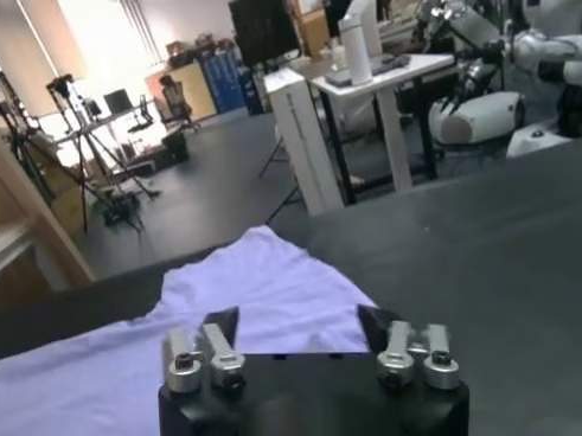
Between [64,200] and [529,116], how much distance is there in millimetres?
3831

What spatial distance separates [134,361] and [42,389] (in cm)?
10.0

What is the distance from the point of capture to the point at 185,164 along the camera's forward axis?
481.0cm

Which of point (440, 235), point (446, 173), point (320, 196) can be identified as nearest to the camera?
point (440, 235)

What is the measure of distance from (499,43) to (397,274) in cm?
123.9

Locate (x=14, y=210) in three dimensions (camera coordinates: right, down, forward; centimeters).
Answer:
(-98.6, -2.8, 135.4)

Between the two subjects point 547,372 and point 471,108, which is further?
point 471,108

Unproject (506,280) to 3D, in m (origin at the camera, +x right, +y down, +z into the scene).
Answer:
(0.173, 0.050, 0.316)

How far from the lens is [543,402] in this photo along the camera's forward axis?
22.4 centimetres

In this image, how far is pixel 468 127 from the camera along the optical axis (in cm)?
243.5

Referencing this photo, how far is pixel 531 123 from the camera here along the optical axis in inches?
95.36

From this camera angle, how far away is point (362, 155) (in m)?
3.105

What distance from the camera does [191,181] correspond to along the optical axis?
4.026 meters

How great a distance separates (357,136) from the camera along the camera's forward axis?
3.445 metres

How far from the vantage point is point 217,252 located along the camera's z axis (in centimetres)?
50.5

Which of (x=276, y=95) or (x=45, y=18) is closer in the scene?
(x=276, y=95)

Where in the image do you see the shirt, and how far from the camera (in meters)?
(256,290), 0.410 meters

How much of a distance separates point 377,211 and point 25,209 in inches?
48.51
